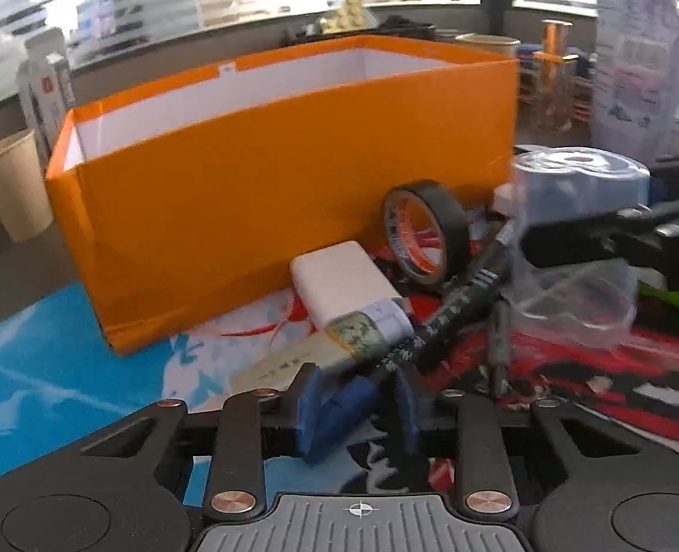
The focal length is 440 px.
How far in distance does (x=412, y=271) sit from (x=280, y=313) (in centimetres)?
7.4

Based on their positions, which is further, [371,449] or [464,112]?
[464,112]

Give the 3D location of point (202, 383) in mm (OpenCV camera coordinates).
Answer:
(-65, 50, 194)

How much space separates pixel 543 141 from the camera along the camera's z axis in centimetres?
40.2

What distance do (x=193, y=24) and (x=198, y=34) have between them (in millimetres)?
16

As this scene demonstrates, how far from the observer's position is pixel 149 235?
188mm

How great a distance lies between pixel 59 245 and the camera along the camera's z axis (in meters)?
0.327

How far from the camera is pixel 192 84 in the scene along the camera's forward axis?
13.10 inches

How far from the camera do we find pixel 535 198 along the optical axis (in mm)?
155

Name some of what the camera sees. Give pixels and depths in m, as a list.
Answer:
- blue-ended tube (344, 339): 0.178 m

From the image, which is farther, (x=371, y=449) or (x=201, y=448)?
(x=371, y=449)

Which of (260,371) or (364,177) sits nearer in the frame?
(260,371)

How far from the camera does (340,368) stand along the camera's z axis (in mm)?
170

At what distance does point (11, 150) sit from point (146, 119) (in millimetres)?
137

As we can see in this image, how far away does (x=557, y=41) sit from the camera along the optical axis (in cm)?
37.2

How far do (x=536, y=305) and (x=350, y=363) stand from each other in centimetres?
8.7

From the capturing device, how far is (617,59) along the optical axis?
0.992ft

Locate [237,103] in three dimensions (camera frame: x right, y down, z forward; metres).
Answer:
(-0.093, -0.154, 0.363)
